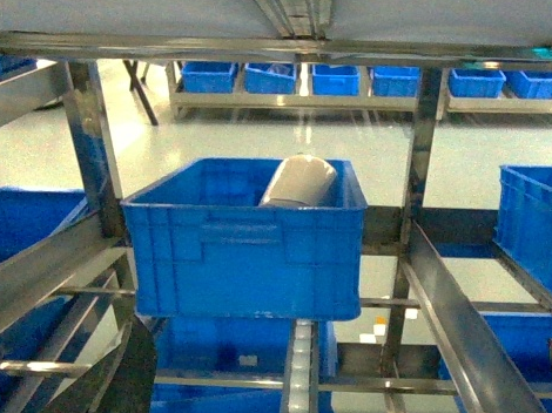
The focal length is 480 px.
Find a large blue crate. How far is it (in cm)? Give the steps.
Location: (216, 256)
Edges: (132, 236), (361, 241)
Size in the image = sqrt((361 - 132)**2 + (241 - 236)**2) = 229 px
True size ~ 30.1 cm
Distance = focal length * true size / size in the image = 480 * 30.1 / 229 = 63.1 cm
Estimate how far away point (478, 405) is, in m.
0.525
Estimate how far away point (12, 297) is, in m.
0.718
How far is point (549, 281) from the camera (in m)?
0.770
